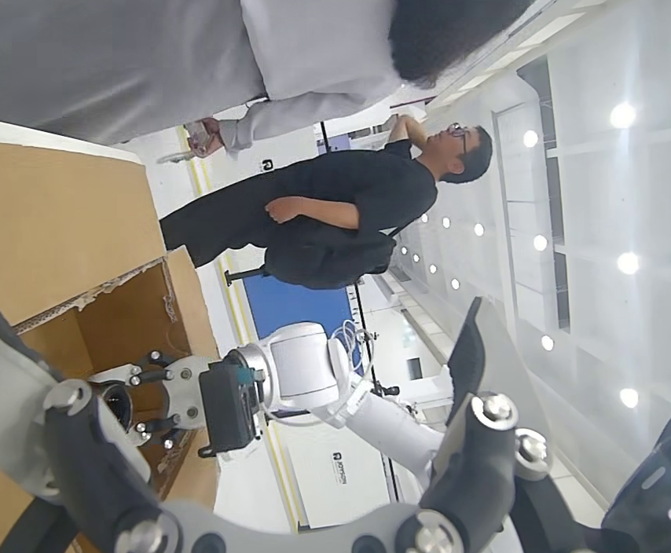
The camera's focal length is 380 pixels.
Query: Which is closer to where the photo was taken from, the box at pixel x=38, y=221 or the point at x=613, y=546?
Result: the box at pixel x=38, y=221
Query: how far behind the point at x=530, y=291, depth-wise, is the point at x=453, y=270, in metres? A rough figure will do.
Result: roughly 1.4 metres
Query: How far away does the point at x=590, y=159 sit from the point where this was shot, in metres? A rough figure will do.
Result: roughly 3.8 metres
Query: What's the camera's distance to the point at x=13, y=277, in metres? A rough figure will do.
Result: roughly 0.2 metres
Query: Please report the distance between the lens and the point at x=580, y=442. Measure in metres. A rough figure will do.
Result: roughly 4.5 metres
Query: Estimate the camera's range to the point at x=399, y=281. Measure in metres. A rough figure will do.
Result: roughly 7.4 metres
